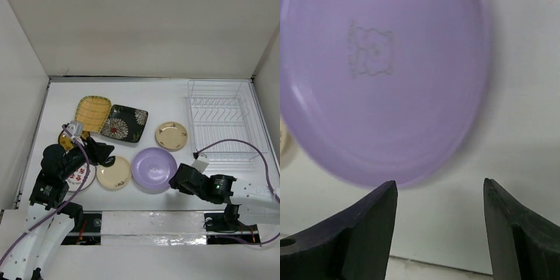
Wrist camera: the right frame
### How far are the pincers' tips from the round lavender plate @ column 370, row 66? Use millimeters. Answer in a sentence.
The straight-line distance between the gripper tips and the round lavender plate @ column 370, row 66 is 122 mm.

